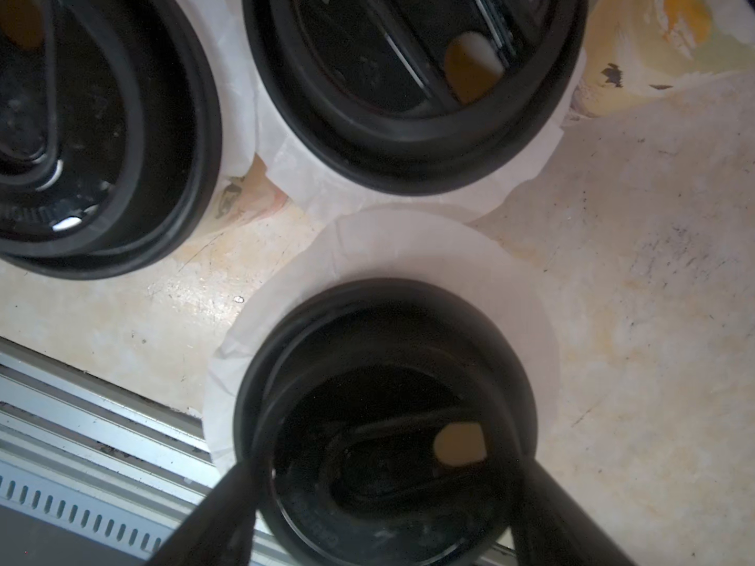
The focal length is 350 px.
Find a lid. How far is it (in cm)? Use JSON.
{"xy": [416, 76], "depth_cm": 8.4}
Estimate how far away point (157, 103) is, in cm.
8.9
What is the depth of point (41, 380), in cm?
29.5
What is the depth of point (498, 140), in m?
0.099
